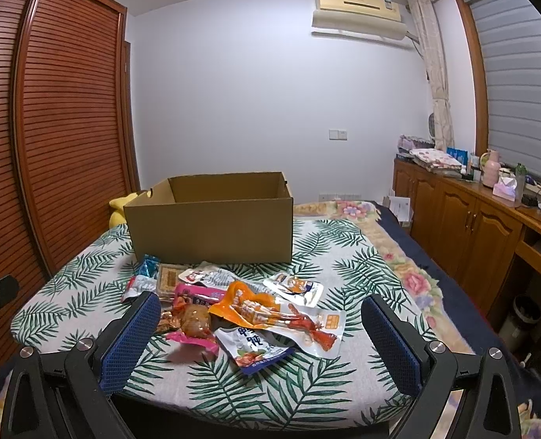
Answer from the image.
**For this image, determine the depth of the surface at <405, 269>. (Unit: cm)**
approx. 82.1 centimetres

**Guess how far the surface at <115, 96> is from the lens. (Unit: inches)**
approx. 39.8 inches

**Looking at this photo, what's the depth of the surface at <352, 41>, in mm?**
approx. 1714 millimetres

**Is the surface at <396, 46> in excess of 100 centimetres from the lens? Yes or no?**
yes

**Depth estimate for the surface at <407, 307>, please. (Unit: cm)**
approx. 30.3 centimetres

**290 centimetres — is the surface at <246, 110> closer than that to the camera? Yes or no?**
yes

